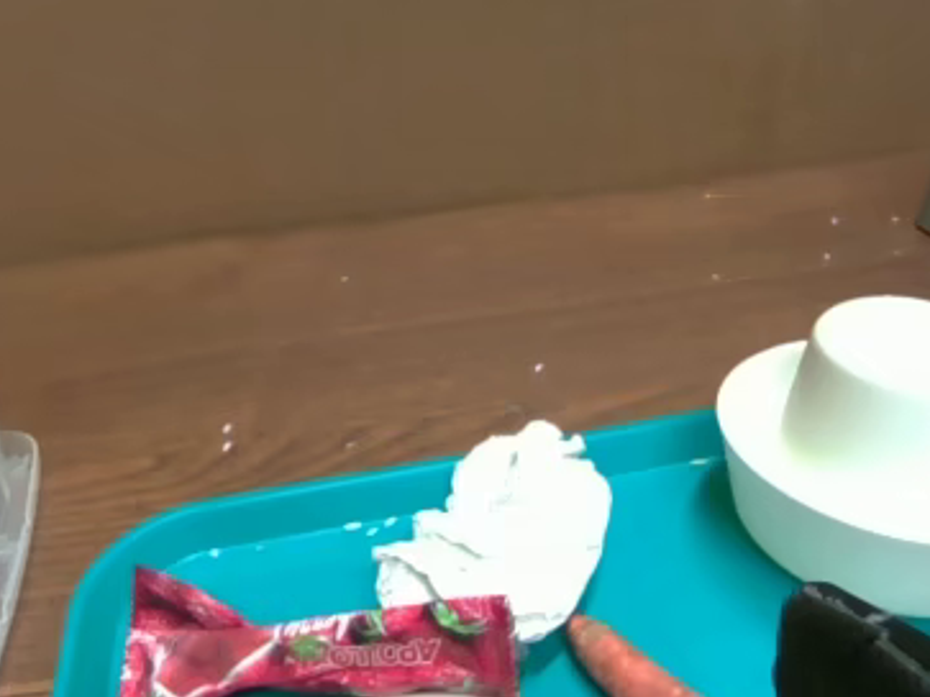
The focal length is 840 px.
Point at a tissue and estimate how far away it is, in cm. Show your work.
Location: (511, 544)
Opposite edges: (452, 492), (573, 610)
Span in the image = √((573 − 452)² + (610 − 492)²) = 169 px
Real span ≈ 6.0 cm
Depth = focal length × real span / span in the image = 840 × 6.0 / 169 = 29.8 cm
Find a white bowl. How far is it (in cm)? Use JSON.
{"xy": [921, 475], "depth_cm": 26.0}
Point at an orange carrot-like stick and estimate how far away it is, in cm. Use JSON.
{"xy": [646, 690], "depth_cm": 25.4}
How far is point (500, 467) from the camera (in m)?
0.315
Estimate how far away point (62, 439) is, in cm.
41.3
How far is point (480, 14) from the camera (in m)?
0.556
